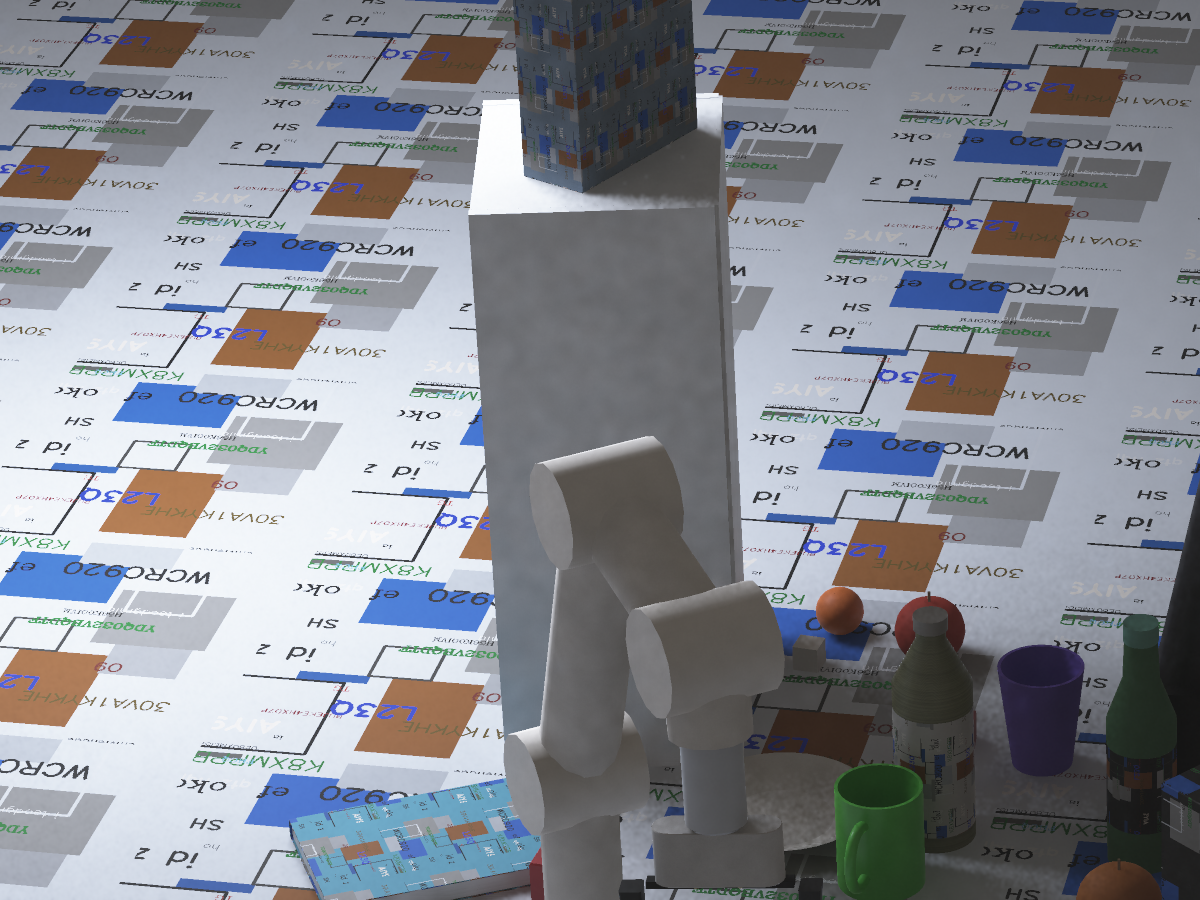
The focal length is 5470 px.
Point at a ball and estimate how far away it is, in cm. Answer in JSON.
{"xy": [839, 610], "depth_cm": 505.2}
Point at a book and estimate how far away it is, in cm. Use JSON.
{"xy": [418, 846], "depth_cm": 475.1}
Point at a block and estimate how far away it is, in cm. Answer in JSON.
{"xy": [809, 653], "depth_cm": 501.3}
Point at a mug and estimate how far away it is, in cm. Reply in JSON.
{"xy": [880, 832], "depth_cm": 463.3}
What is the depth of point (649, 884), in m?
4.270
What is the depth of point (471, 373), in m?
5.599
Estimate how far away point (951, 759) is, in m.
4.692
